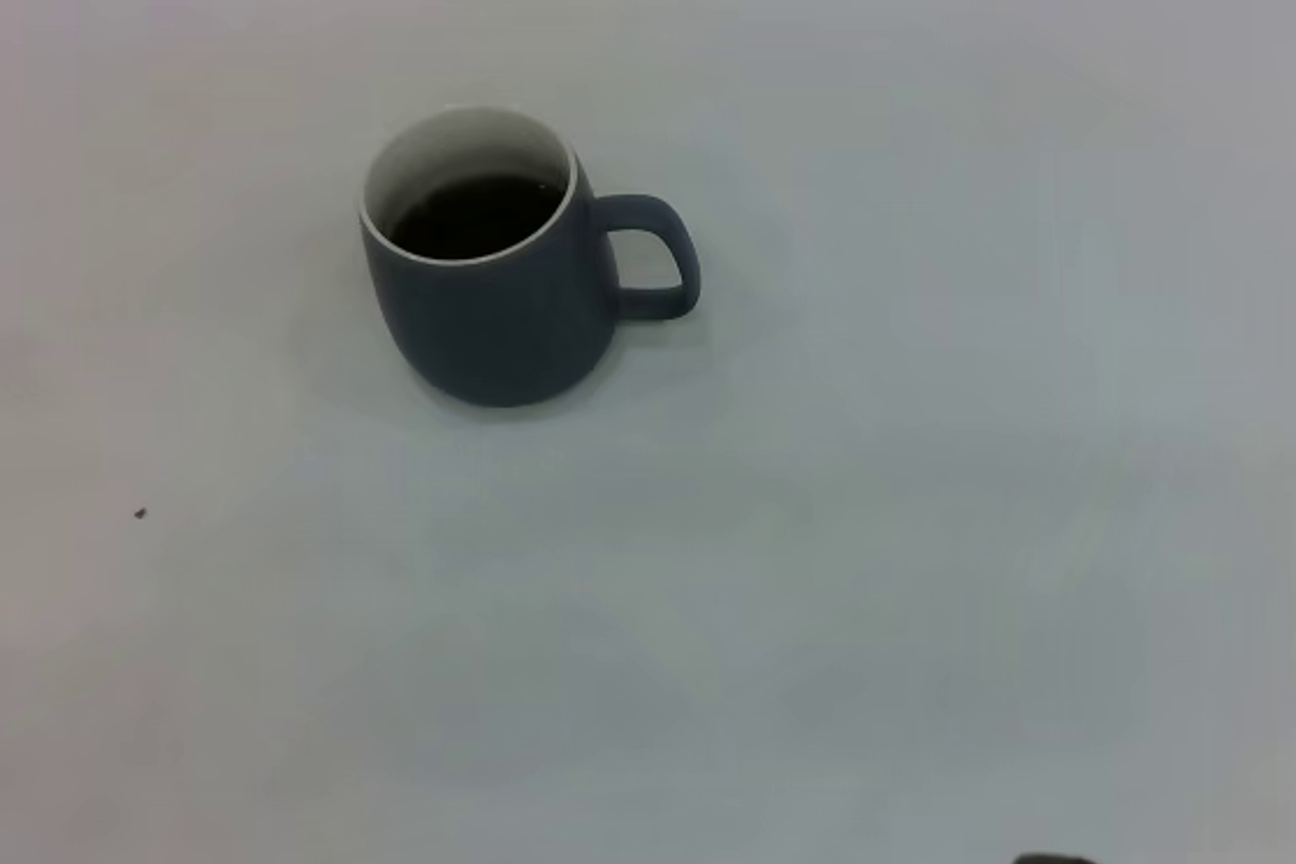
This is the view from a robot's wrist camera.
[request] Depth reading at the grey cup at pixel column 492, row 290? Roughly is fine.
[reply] 20 inches
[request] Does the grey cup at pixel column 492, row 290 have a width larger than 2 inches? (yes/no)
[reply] yes
